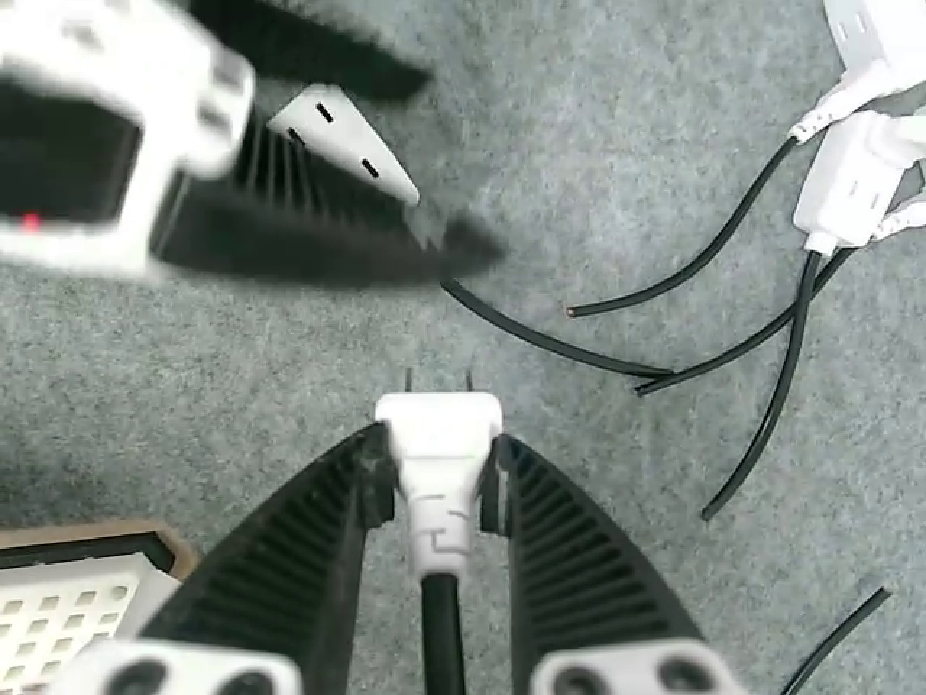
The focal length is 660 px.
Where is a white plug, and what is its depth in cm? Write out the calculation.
Pixel: (442, 433)
Edge pixels: (438, 394), (438, 574)
Span in the image = 574 − 394 = 180 px
Real span ≈ 3.6 cm
Depth = focal length × real span ÷ span in the image = 660 × 3.6 ÷ 180 = 13.2 cm
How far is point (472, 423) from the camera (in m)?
0.132
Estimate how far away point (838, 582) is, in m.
0.331
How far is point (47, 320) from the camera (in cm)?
22.1
